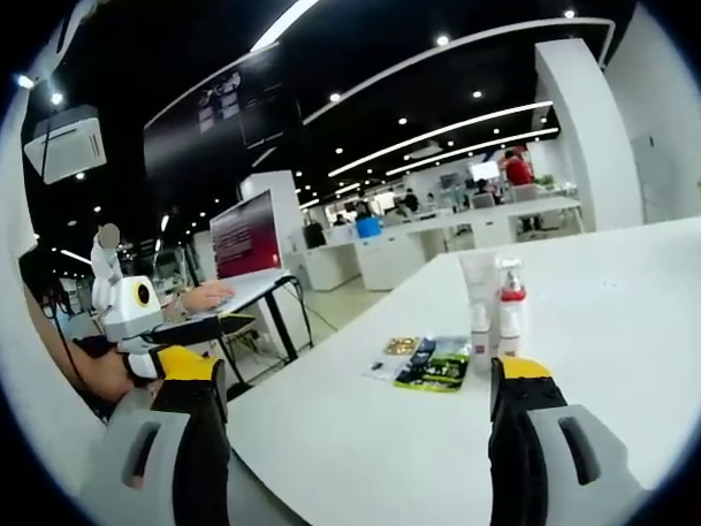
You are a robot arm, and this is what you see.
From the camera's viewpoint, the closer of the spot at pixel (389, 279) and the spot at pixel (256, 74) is the spot at pixel (256, 74).
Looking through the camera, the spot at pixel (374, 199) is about 193.0 inches away.
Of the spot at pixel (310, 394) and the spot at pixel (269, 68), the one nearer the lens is the spot at pixel (310, 394).
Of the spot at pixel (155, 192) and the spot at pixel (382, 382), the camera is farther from the spot at pixel (155, 192).
